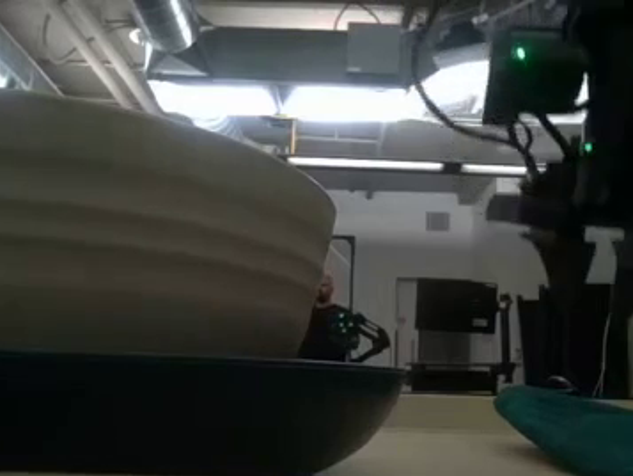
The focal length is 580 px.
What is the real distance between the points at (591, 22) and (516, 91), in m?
0.07
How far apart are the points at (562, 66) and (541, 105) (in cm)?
2.8
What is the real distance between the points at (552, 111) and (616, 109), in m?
0.04
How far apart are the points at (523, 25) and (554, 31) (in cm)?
2.2
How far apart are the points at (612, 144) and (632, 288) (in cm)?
11.5
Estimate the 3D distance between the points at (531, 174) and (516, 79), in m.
0.09
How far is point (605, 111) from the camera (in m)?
0.41
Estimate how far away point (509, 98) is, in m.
0.41
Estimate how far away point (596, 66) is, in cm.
41.4
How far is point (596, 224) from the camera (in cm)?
43.4
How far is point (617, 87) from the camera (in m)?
0.40
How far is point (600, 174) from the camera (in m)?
0.41
